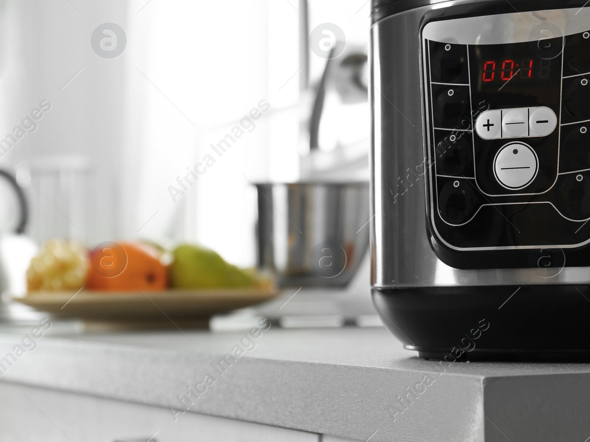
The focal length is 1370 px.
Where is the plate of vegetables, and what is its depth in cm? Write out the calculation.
Location: (139, 284)
Opposite edges: (29, 282), (278, 293)
Size in the image = sqrt((278 - 29)^2 + (293 - 282)^2) = 249 px
True size ≈ 26.6 cm
Distance = focal length * true size / size in the image = 1370 * 26.6 / 249 = 146.4 cm
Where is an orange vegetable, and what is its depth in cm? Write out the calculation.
Location: (126, 267)
Opposite edges: (91, 265), (166, 270)
Size in the image = sqrt((166 - 91)^2 + (270 - 265)^2) = 75 px
True size ≈ 8.1 cm
Distance = focal length * true size / size in the image = 1370 * 8.1 / 75 = 148.0 cm
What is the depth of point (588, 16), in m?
0.786
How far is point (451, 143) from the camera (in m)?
0.811
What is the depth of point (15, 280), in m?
1.979
